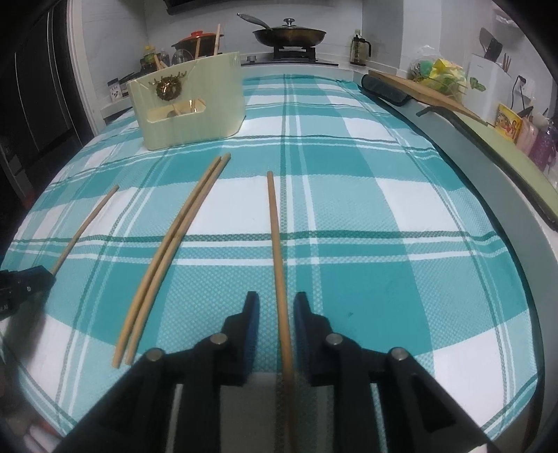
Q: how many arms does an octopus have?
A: An octopus has eight arms.
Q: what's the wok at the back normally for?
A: stir-frying food
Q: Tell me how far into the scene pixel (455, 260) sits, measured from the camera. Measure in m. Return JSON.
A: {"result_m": 0.135}
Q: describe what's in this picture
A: A gripper with dark, bumpy fingers reaches over a kitchen table where several thin wooden sticks lie, with cookware and other kitchen items in the background.
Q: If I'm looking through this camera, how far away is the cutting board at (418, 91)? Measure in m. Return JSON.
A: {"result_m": 0.259}
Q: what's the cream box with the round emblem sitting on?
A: It's sitting on the cloth-covered table.
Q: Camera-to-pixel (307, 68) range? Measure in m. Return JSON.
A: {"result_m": 0.537}
